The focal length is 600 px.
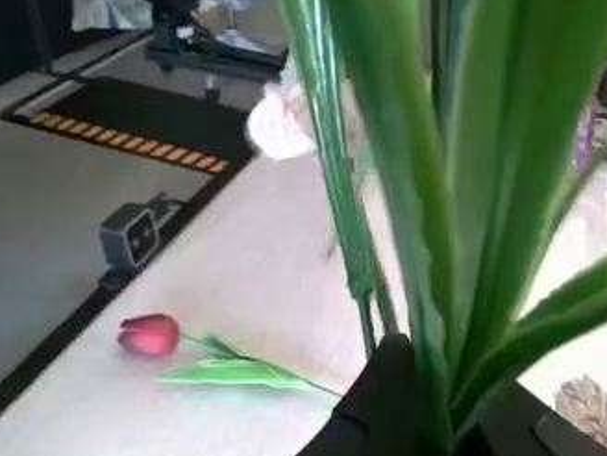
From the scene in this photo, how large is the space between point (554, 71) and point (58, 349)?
0.495 meters

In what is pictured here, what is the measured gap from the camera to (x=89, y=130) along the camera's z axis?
264.8 centimetres

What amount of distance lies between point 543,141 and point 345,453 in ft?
0.151

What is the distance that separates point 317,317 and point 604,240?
13.45 inches

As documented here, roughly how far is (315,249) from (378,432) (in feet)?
1.762

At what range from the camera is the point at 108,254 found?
558mm

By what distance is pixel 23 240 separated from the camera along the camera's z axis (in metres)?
2.039

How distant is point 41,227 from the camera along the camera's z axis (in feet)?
6.874

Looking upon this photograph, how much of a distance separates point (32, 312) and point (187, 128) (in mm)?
1169

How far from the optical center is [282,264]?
583mm

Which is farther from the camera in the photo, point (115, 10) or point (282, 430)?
point (115, 10)

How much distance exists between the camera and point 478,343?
3.18 inches

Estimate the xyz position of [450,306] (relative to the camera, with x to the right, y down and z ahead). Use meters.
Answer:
(0.020, 0.011, 0.080)

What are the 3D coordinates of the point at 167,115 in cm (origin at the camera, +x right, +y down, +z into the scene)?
(-60.1, -49.8, 277.2)

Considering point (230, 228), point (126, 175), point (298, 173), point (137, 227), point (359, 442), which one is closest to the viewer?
point (359, 442)

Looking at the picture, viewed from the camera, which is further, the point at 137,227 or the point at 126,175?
the point at 126,175

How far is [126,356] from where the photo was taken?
19.15 inches

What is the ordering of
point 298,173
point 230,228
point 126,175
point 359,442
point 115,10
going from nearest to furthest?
point 359,442
point 230,228
point 298,173
point 126,175
point 115,10

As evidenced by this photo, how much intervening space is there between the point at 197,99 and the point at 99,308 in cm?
250.5

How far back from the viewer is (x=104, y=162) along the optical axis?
2.433m

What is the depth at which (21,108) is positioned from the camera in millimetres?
2821

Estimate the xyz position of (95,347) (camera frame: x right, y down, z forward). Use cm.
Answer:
(-16.7, 9.7, 49.4)

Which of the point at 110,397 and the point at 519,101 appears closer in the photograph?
the point at 519,101
